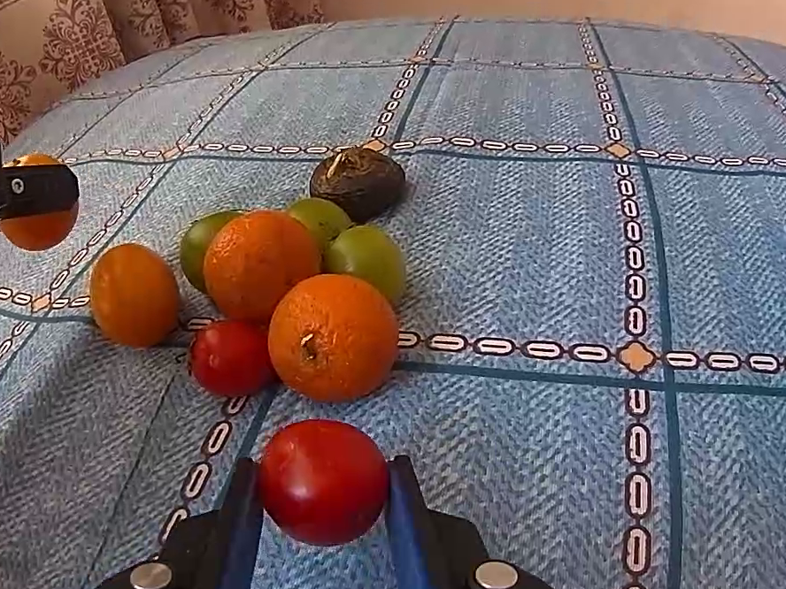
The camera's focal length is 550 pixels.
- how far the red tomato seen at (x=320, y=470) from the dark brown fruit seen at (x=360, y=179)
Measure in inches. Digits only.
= 5.7
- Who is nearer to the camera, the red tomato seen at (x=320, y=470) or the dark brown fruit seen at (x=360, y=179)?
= red tomato
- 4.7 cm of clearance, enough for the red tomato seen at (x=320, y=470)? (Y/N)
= Y
